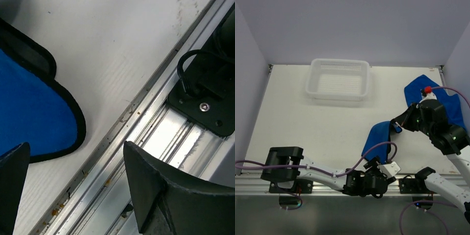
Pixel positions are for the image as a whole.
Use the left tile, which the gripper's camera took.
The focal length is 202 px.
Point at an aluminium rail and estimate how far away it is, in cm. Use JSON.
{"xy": [162, 132], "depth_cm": 21.2}
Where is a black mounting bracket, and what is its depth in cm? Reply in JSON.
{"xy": [209, 103], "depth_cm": 20.1}
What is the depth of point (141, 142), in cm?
21.3
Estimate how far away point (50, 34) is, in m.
0.264
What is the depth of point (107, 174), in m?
0.212
